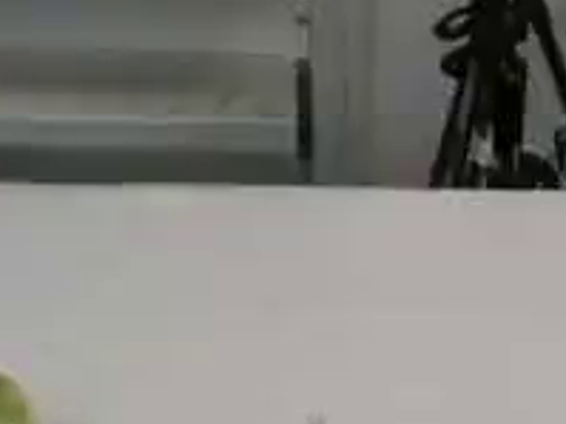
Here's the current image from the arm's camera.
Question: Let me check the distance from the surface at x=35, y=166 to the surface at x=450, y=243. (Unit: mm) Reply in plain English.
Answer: Just about 1048 millimeters.

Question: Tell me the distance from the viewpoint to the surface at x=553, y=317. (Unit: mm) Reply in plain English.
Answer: Somewhere near 537 millimeters.

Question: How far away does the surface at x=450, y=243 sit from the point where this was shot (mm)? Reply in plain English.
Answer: Estimated at 653 millimeters.

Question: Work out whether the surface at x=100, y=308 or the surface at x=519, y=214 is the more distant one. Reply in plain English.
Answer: The surface at x=519, y=214 is further.

